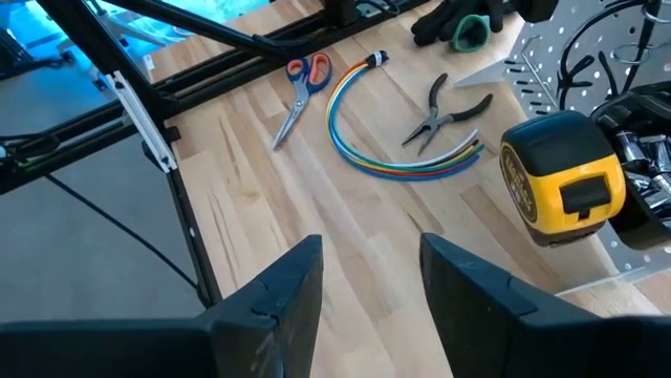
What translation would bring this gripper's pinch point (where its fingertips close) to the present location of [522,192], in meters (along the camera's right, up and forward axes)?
(0.113, 0.017, 0.121)

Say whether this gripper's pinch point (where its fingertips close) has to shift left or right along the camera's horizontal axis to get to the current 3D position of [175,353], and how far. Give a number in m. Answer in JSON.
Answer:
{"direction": "left", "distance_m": 0.028}

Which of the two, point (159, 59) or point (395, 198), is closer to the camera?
point (395, 198)

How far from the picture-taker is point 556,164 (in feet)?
0.656

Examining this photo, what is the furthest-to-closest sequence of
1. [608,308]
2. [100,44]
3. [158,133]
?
[158,133] → [100,44] → [608,308]

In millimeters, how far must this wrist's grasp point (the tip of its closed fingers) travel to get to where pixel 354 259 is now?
305

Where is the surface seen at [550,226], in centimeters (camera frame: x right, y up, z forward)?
(13.3, -2.3, 21.3)

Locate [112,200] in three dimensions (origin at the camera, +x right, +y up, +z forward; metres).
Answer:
(-0.981, -0.042, 1.435)

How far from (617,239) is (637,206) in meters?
0.199

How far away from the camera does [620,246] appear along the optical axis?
0.356 meters

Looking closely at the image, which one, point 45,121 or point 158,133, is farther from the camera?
point 45,121

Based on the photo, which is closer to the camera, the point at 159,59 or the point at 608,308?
the point at 608,308

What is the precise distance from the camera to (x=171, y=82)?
1.866ft

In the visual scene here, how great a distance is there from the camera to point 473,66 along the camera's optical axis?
0.540m

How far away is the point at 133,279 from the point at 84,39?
42.74 inches

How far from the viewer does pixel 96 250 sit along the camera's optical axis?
1325mm

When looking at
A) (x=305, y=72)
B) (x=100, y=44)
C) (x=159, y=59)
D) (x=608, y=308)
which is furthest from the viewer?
(x=159, y=59)

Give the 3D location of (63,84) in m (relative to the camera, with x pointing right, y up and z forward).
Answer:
(-1.564, 0.593, 1.880)

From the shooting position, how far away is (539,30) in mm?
421

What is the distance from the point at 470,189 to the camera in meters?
0.435

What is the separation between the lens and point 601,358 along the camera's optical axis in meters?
0.041

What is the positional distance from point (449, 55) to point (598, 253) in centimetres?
36.2

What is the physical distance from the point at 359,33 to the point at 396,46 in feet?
0.259

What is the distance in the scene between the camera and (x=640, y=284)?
14.11 inches

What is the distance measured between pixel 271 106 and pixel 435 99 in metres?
0.258

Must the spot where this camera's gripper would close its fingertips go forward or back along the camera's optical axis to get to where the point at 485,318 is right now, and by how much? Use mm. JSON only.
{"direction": "back", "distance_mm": 43}

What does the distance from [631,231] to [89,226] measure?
1.701 meters
